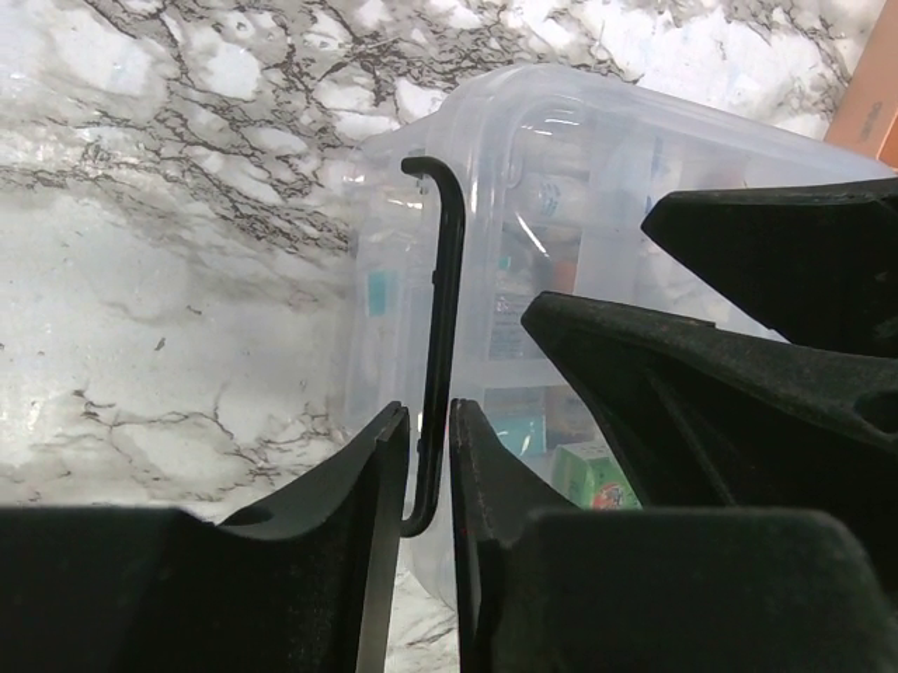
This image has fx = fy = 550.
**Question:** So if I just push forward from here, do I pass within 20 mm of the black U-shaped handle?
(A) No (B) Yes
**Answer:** (A) No

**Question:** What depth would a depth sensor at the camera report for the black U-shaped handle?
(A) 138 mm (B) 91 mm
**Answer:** (A) 138 mm

